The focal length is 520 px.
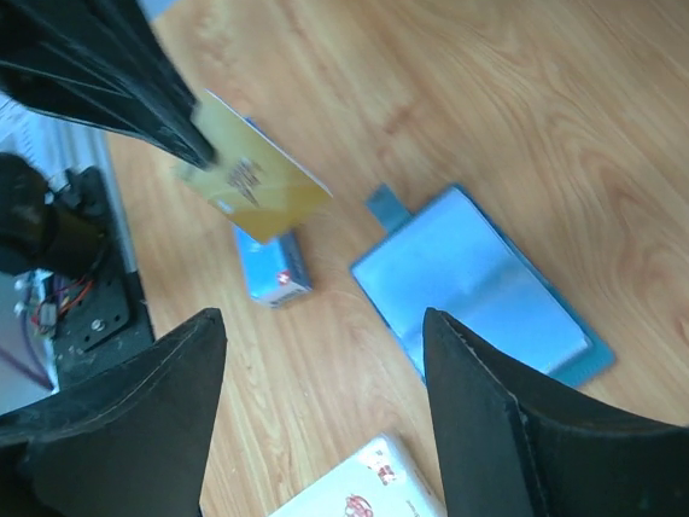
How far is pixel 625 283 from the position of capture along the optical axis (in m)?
0.324

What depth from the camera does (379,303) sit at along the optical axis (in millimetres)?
371

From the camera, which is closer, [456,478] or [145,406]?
[145,406]

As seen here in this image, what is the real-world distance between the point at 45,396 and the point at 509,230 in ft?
1.494

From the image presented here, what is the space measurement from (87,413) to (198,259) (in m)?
0.405

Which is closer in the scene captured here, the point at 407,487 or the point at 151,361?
the point at 151,361

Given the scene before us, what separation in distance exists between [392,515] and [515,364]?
0.248m

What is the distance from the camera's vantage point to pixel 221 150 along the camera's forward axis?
19.4 cm

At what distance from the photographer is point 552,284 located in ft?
1.118

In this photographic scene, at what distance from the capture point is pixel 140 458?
0.081 m

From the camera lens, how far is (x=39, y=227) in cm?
41.8

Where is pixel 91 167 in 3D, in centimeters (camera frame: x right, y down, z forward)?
(-27.8, -10.0, 55.4)

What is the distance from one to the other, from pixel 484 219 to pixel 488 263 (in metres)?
0.031

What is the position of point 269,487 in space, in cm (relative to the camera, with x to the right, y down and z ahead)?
(-5.6, 16.9, 37.8)

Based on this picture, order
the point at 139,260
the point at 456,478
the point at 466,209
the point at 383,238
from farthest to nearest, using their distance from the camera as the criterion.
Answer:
the point at 139,260 > the point at 383,238 > the point at 466,209 > the point at 456,478

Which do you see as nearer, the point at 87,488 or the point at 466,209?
the point at 87,488

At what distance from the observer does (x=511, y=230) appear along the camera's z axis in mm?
362

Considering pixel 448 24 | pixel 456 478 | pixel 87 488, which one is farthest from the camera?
pixel 448 24

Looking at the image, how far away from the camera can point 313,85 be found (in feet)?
1.544

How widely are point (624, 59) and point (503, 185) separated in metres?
0.118

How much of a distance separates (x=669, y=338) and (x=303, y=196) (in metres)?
0.240

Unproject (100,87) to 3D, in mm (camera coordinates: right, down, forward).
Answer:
(-85, -60, 177)

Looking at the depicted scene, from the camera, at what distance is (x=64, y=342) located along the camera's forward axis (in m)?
0.498
